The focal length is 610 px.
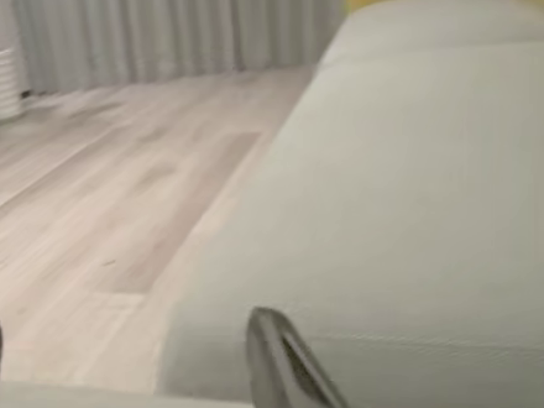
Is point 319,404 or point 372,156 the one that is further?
point 372,156

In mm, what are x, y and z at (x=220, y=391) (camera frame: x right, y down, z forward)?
(-39, 152, 488)

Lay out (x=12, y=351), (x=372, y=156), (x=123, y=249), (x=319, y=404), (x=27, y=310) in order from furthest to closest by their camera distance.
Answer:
1. (x=123, y=249)
2. (x=27, y=310)
3. (x=12, y=351)
4. (x=372, y=156)
5. (x=319, y=404)

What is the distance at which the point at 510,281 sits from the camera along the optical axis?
1.623ft

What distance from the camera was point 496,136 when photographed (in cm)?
77.6

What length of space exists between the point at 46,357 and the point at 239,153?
1205mm

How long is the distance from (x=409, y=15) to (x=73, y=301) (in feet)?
4.412

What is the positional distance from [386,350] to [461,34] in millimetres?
1272

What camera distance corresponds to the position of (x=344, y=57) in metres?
1.565

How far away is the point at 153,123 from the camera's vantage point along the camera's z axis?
8.890 ft

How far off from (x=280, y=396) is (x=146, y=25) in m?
3.730

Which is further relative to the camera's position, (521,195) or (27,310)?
(27,310)

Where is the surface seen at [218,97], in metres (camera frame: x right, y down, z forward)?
(-0.265, -0.513, 3.047)

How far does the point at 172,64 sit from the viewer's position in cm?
365.4

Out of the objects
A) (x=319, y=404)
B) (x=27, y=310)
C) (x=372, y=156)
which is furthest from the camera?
(x=27, y=310)

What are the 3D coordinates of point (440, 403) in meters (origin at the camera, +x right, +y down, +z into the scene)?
(0.116, 0.141, 0.454)

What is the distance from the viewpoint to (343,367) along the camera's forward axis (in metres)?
0.470

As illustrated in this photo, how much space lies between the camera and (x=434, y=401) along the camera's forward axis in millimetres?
455

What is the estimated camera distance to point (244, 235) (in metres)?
0.617

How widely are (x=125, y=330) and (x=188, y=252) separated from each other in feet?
1.128

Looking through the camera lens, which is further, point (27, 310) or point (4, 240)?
point (4, 240)

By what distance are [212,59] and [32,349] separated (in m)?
2.776

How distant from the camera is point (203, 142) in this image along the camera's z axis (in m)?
2.293
